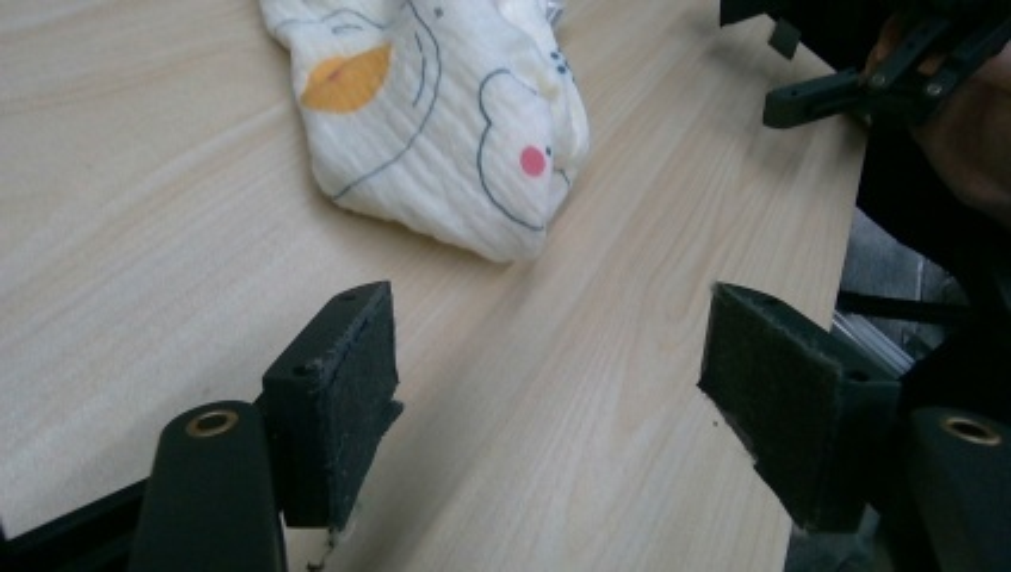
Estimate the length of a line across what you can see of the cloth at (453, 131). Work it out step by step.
True size ~ 9.7 cm
Edge pixels: (306, 131), (587, 131)
Size in pixels = 587 - 306 = 281 px
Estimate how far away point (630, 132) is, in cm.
25.0
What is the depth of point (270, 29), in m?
0.184
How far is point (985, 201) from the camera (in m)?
0.303
